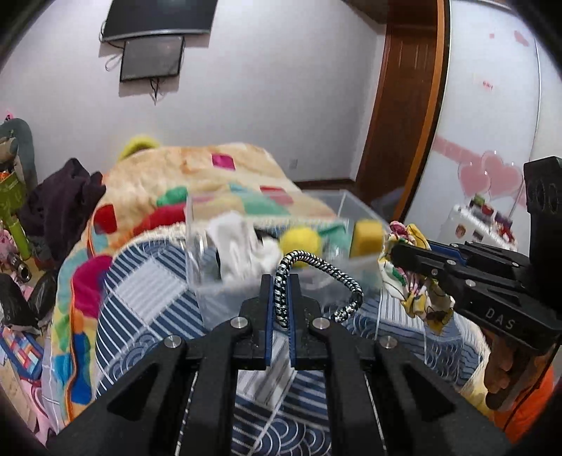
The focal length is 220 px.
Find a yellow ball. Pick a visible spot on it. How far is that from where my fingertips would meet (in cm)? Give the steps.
Where the fingertips would meet: pixel (281, 283), depth ≈ 13.1 cm
Yellow ball: pixel (300, 240), depth ≈ 22.7 cm
Forward = object depth - fingertip depth = 22.7 - 13.1 = 9.6 cm
Right of the fingertips ≈ 2.0 cm
Down from the fingertips ≈ -2.1 cm
Distance = √(forward² + right² + down²) = √(9.6² + 2.0² + (-2.1)²) = 10.0 cm
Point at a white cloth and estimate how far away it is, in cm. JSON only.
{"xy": [235, 235], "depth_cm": 21.7}
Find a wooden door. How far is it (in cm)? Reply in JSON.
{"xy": [404, 105], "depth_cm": 158.5}
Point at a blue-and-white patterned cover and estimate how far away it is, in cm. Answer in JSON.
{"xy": [141, 298], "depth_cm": 19.5}
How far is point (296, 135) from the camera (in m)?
1.760
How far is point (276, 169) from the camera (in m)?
0.854
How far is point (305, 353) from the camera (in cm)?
6.8
